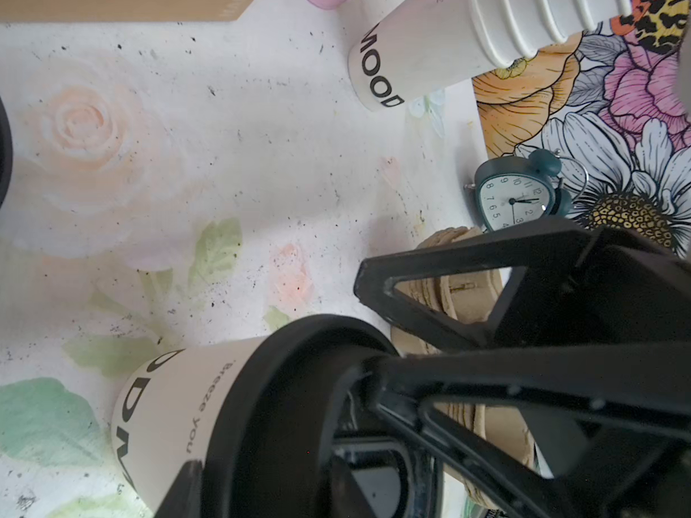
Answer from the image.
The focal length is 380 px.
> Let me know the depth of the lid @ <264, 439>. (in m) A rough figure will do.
0.09 m
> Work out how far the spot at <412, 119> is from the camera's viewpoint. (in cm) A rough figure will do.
43 cm
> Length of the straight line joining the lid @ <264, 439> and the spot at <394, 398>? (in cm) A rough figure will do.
4 cm
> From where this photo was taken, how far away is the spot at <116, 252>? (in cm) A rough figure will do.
16 cm
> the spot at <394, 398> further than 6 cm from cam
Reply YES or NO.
YES
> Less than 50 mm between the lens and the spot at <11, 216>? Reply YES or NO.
NO
